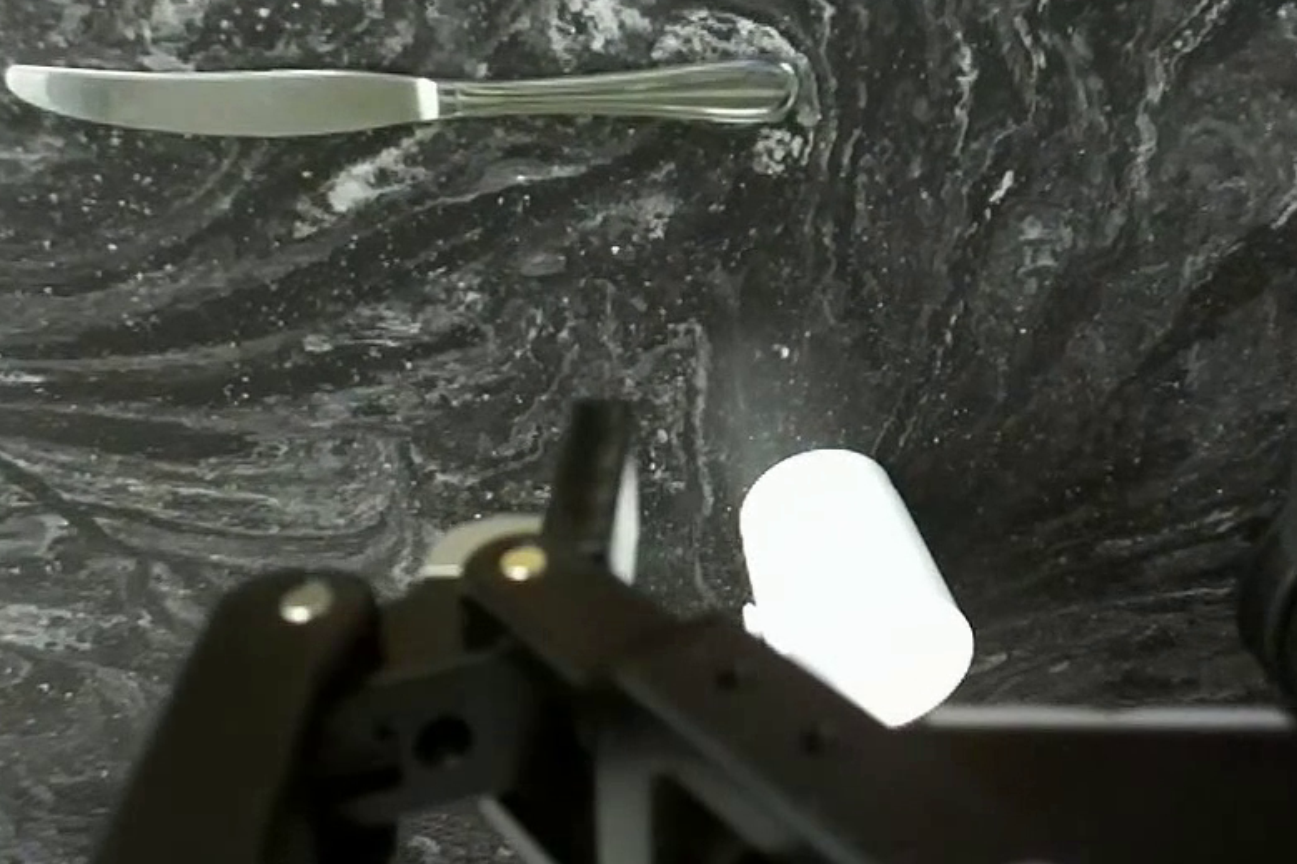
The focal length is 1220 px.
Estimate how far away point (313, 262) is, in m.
0.39
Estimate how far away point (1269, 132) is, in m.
0.44
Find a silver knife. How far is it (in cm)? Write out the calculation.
Location: (415, 100)
Edge pixels: (22, 101), (811, 96)
Apparent size = √((811 - 22)² + (101 - 96)²) = 789 px
Physical size ≈ 23.3 cm
Distance = focal length · physical size / apparent size = 1220 · 23.3 / 789 = 36.0 cm
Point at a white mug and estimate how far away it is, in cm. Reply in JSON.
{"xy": [853, 585], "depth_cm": 42.4}
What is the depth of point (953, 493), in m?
0.51
